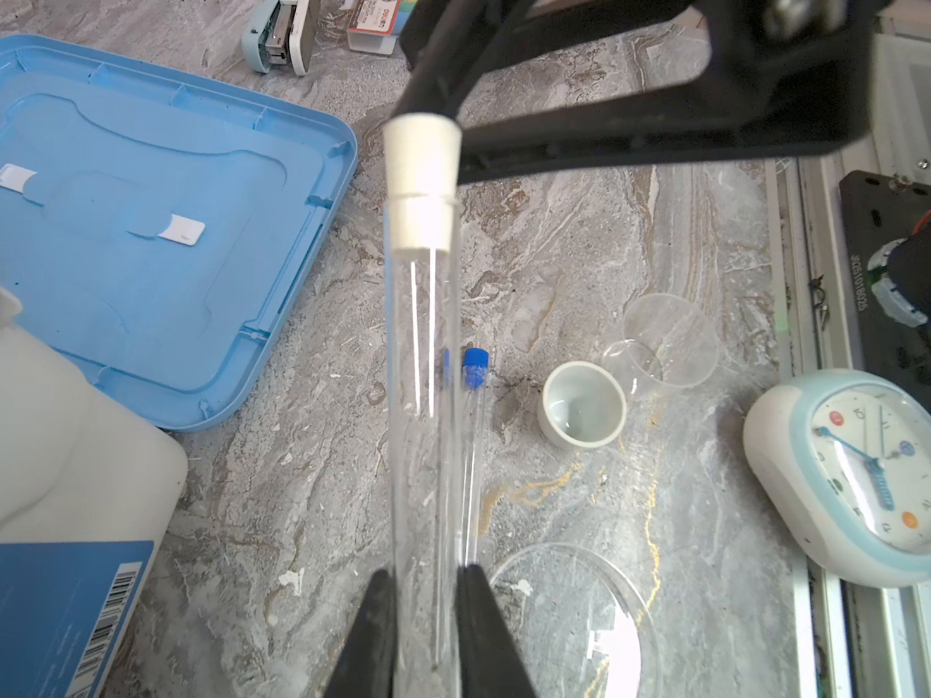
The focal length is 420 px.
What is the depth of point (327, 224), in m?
0.292
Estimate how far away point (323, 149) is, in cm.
33.4
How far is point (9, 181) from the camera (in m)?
0.311
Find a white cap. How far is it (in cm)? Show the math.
Pixel: (419, 135)
Opposite edges: (386, 181), (456, 182)
Apparent size = sqrt((456 - 386)^2 + (182 - 181)^2) = 70 px
Physical size ≈ 1.3 cm
Distance = focal length * physical size / apparent size = 420 * 1.3 / 70 = 7.8 cm
